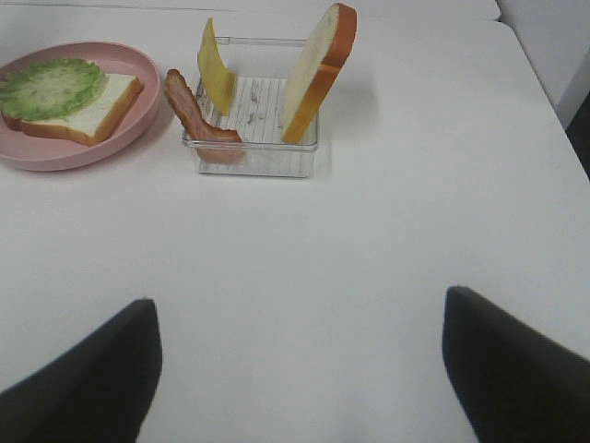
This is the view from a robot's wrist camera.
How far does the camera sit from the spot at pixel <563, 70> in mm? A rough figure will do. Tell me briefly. Maybe 541 millimeters.
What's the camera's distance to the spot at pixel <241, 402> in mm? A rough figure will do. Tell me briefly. Close to 333 millimeters.
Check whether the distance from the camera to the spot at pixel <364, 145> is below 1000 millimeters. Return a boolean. true
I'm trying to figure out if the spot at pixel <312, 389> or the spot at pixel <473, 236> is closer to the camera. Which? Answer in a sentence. The spot at pixel <312, 389> sits closer.
